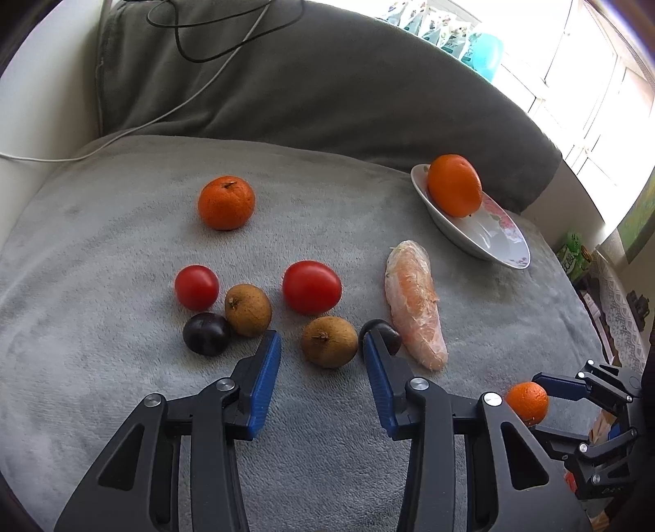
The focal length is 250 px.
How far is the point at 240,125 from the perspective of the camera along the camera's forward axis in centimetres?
27.0

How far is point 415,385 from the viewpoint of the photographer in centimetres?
7.6

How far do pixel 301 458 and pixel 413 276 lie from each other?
0.122 m

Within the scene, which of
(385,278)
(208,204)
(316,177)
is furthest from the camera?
(316,177)

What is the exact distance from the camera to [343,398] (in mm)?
116

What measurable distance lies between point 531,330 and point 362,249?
0.203 meters

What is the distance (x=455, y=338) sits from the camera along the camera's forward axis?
162 millimetres

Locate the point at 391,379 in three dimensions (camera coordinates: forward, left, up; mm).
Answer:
(81, -25, -38)

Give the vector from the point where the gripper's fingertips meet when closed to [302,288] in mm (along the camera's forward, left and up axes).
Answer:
(0, 10, 26)

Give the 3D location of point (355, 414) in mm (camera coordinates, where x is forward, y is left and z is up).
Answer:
(111, -16, -72)

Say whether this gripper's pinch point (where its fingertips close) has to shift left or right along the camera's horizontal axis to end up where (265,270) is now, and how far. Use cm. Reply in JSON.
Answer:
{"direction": "left", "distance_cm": 3.6}

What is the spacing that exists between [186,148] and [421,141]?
312 millimetres

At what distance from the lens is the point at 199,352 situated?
4.22 inches

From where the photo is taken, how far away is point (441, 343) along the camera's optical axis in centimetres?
14.2

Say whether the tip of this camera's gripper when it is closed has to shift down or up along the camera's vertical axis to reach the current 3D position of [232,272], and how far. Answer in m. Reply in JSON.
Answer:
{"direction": "up", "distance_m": 0.034}

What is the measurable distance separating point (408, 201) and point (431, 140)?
0.464 ft

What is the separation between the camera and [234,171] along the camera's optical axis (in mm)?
209

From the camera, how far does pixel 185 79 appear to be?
0.671ft

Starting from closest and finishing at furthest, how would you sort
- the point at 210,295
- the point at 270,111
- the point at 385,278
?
the point at 210,295
the point at 385,278
the point at 270,111

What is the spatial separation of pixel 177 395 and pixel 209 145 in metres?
0.244

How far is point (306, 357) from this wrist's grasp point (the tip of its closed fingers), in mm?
14

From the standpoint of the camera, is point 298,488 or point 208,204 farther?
point 208,204

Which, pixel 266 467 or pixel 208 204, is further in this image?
pixel 208 204

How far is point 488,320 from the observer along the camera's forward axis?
0.183 metres

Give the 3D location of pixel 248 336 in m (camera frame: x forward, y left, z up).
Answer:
(0.123, 0.038, -0.033)

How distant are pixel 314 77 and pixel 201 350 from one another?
0.302m

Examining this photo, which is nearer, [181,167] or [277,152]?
[181,167]
